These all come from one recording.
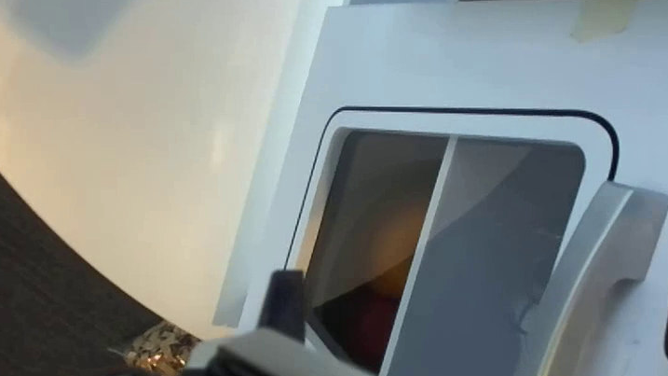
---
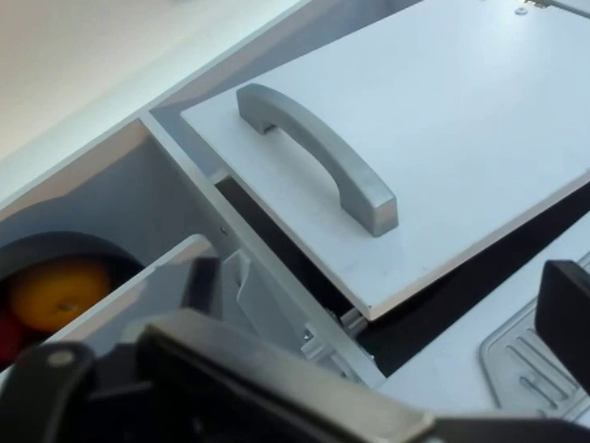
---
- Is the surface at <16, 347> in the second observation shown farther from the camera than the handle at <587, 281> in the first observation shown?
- yes
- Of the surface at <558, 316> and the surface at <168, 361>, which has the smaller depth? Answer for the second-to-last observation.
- the surface at <558, 316>
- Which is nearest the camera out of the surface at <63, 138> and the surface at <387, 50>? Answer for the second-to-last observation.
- the surface at <387, 50>
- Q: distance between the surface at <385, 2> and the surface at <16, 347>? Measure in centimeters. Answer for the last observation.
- ~42.1 centimetres
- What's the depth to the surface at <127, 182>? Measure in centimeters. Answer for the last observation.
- ~47.9 centimetres
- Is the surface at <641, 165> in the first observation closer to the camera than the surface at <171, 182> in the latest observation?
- yes
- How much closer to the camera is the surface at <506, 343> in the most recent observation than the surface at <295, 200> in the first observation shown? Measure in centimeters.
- 14.9 centimetres
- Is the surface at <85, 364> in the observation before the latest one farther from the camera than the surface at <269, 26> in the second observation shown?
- yes
